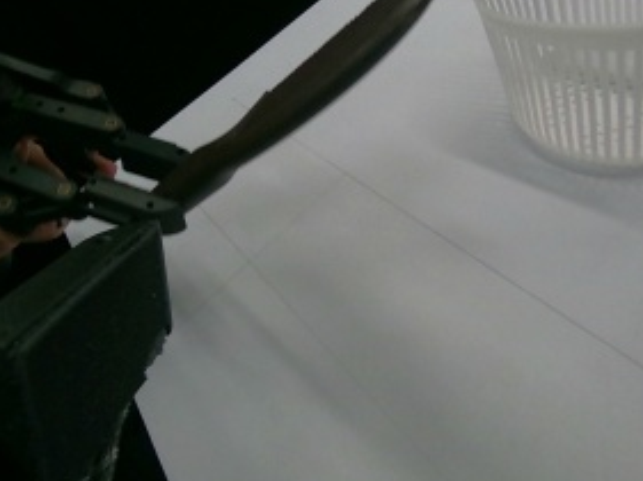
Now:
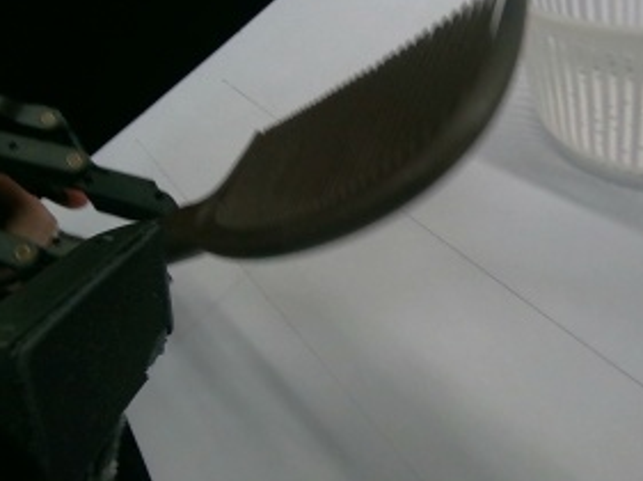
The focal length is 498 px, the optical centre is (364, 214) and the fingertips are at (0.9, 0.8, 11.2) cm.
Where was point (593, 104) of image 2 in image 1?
[557, 99]
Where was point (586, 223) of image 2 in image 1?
[555, 208]
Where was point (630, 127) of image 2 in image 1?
[590, 120]
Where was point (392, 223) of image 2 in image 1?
[381, 212]
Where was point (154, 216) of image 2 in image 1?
[171, 168]
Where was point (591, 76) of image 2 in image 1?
[552, 73]
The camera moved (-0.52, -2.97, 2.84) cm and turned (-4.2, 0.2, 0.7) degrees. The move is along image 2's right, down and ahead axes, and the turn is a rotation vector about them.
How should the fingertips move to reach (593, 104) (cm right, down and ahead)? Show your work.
In image 1: (557, 99)
Lens distortion: small
With the camera's turn undone = (557, 99) rotated by (4.2, -0.2, -0.7) degrees = (557, 58)
Disparity in y = 58 − 104 = -46 px
Pixels from centre = 58 − 214 = -156 px
Depth = (focal length × move down − pixels from centre × move ahead) ÷ disparity = (498 × (-2.97) − (-156) × 2.84) ÷ (-46) = (-1479.06 − (-443.04)) ÷ (-46) = -1036.02 ÷ (-46) = 22.5 cm
Right of the camera = (x − centre x) × depth ÷ focal length = (593 − 364) × 22.5 ÷ 498 = 10.3 cm
Down from the camera = (y − centre y) × depth ÷ focal length = (104 − 214) × 22.5 ÷ 498 = -5.0 cm
From the fingertips = (right, down, depth) − fingertips = (10.3, -5.0, 22.5) − (0.9, 0.8, 11.2) = (9.4, -5.8, 11.3) cm
If I closed now, would that point be between the fingertips? no
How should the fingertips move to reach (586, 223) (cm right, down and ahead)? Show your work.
In image 1: (555, 208)
Lens distortion: small
With the camera's turn undone = (555, 208) rotated by (4.2, -0.2, -0.7) degrees = (553, 169)
Disparity in y = 169 − 223 = -54 px
Pixels from centre = 169 − 214 = -45 px
Depth = (focal length × move down − pixels from centre × move ahead) ÷ disparity = (498 × (-2.97) − (-45) × 2.84) ÷ (-54) = (-1479.06 − (-127.8)) ÷ (-54) = -1351.26 ÷ (-54) = 25.0 cm
Right of the camera = (x − centre x) × depth ÷ focal length = (586 − 364) × 25.0 ÷ 498 = 11.1 cm
Down from the camera = (y − centre y) × depth ÷ focal length = (223 − 214) × 25.0 ÷ 498 = 0.5 cm
From the fingertips = (right, down, depth) − fingertips = (11.1, 0.5, 25.0) − (0.9, 0.8, 11.2) = (10.2, -0.3, 13.8) cm
If I closed now, would that point be between the fingertips? no
